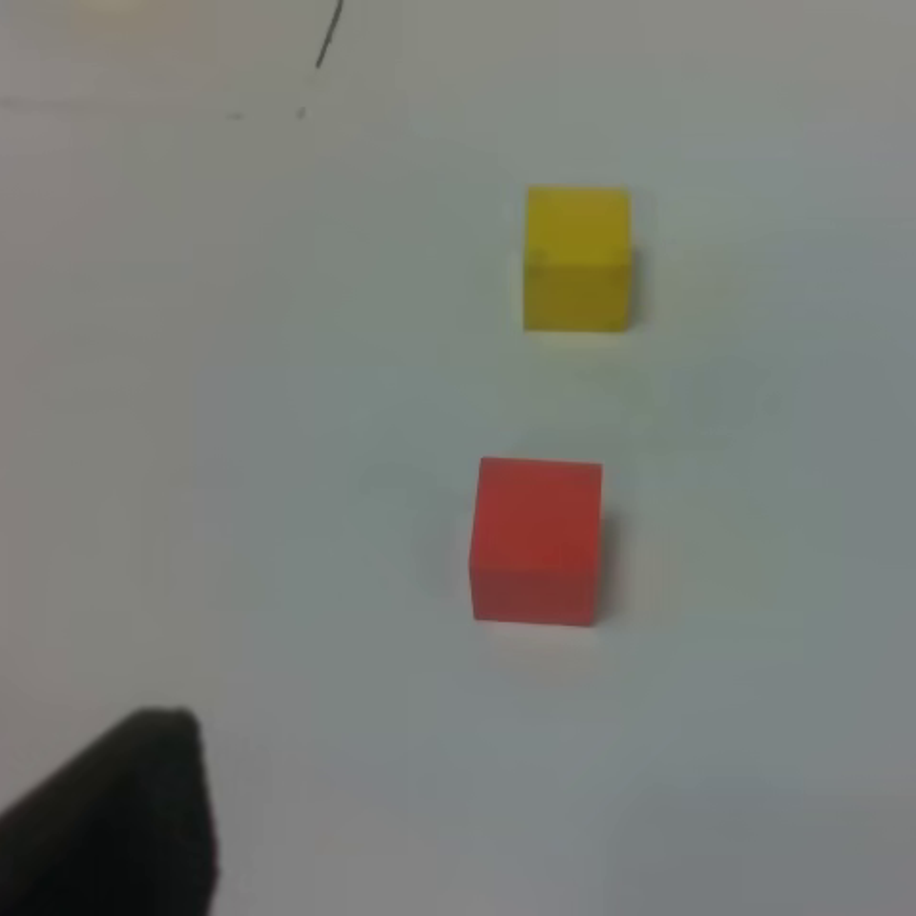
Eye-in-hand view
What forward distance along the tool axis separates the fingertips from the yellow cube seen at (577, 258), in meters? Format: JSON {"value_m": 0.326}
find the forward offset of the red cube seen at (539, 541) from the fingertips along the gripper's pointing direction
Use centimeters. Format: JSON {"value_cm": 22.5}
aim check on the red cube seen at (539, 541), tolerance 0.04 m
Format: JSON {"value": false}
